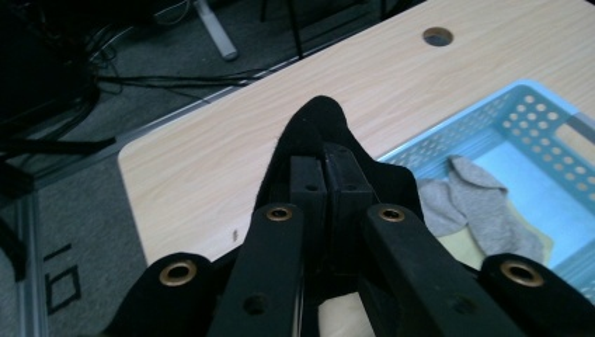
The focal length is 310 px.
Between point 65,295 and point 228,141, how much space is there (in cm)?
99.8

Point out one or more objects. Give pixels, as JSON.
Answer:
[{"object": "black sock", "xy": [317, 128]}]

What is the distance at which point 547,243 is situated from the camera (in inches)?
13.20

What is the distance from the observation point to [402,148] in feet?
1.06

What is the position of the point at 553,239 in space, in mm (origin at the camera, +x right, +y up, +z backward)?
(289, -80, -341)

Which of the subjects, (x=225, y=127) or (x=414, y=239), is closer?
(x=414, y=239)

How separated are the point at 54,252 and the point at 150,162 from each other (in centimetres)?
97.9

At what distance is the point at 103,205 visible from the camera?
116.7 cm

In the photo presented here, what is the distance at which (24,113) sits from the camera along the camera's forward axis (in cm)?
128.5

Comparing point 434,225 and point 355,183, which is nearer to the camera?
point 355,183

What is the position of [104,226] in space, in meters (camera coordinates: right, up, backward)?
(-0.717, -0.215, -1.124)

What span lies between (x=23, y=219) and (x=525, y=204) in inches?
61.88

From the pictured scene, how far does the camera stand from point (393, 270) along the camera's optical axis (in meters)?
0.06

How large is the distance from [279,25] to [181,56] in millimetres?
533

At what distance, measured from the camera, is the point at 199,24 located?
1.66 meters

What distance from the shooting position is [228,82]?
1440 mm

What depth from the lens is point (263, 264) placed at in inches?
2.37

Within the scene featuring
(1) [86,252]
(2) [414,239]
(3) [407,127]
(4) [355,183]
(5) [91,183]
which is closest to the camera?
(2) [414,239]
